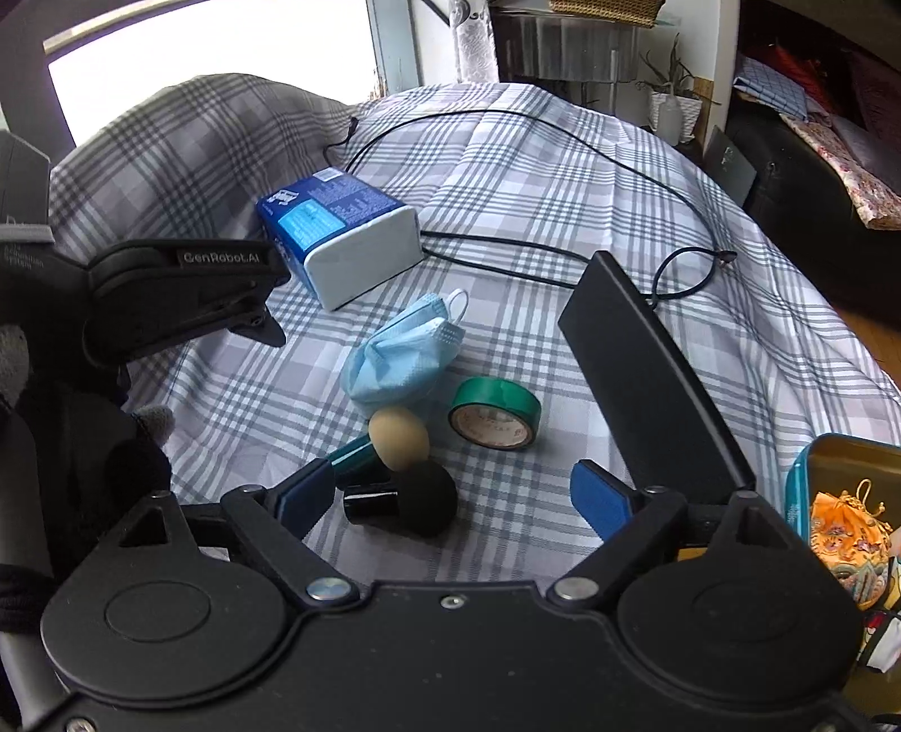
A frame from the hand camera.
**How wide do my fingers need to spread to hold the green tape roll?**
45 millimetres.

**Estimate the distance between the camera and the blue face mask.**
211 millimetres.

